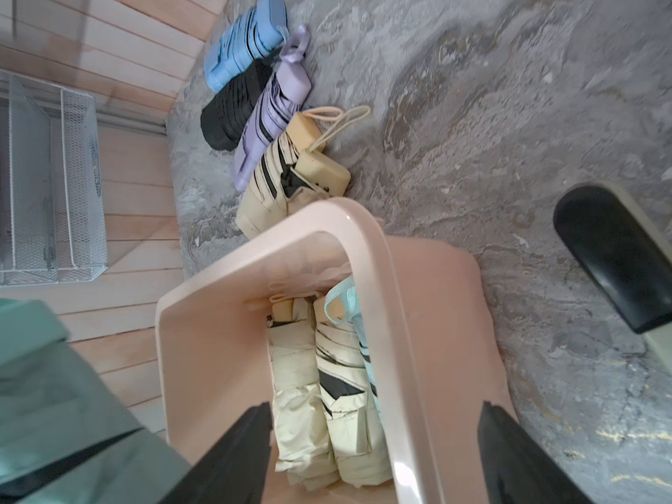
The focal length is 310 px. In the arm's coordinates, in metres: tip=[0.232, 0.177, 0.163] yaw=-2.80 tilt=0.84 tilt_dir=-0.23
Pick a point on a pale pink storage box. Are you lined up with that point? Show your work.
Pale pink storage box: pixel (427, 458)
Going straight down, the gripper lands at: (421, 395)
Error right in the image ≈ 0.003 m
Error up in the image ≈ -0.021 m
Image right, in the arm's axes = (cos(yaw), sin(yaw)) = (cos(-2.80), sin(-2.80)) = (-0.942, -0.335)
Image up, in the arm's axes = (-sin(yaw), cos(yaw)) = (0.335, -0.942)
Move = error right * image right + error up * image up = 0.003 * (-0.942, -0.335) + (-0.021) * (0.335, -0.942) = (-0.010, 0.019) m
Goal = tip + move = (0.232, 0.177) + (-0.010, 0.019) = (0.222, 0.196) m
Distance to move = sqrt((-0.010)^2 + 0.019^2) = 0.021 m
Lined up (within 0.02 m)? 0.021 >= 0.02, so no
